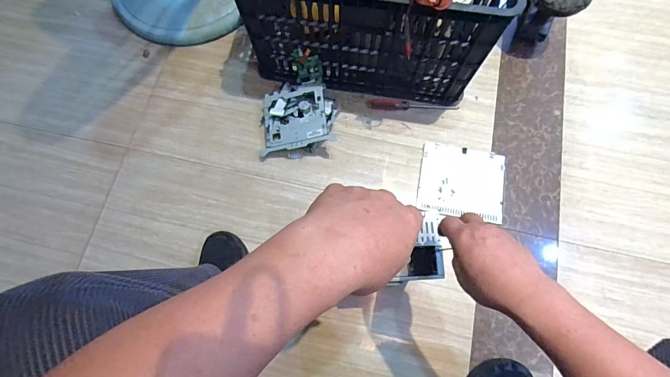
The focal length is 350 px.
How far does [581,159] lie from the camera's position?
77.3cm

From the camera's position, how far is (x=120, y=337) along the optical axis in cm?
17.8

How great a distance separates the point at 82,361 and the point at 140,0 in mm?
1012

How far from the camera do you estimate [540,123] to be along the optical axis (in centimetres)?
80.2

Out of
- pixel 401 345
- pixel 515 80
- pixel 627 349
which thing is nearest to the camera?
pixel 627 349

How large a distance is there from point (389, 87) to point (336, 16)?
0.727 feet

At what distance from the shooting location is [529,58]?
0.87m

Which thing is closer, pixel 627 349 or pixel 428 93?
pixel 627 349

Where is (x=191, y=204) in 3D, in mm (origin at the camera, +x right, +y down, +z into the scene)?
(-316, 35, 758)

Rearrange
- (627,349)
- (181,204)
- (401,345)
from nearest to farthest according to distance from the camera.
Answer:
(627,349), (401,345), (181,204)

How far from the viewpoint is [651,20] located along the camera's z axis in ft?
2.88

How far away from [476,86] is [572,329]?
0.67 metres

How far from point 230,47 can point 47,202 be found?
574 millimetres

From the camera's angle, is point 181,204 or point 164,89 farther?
point 164,89

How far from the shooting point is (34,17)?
3.248 ft

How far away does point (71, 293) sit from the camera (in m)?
0.25

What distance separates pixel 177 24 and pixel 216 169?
42.7 cm

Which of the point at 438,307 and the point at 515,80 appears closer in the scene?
the point at 438,307

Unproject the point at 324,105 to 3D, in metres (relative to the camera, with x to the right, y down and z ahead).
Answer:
(-0.024, -0.186, 0.771)

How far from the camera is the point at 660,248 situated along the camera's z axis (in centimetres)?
71.5

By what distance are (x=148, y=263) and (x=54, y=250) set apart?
0.23 m

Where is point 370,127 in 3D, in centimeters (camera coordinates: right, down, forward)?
(8.3, -14.1, 80.5)

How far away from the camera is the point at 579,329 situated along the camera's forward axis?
0.972ft
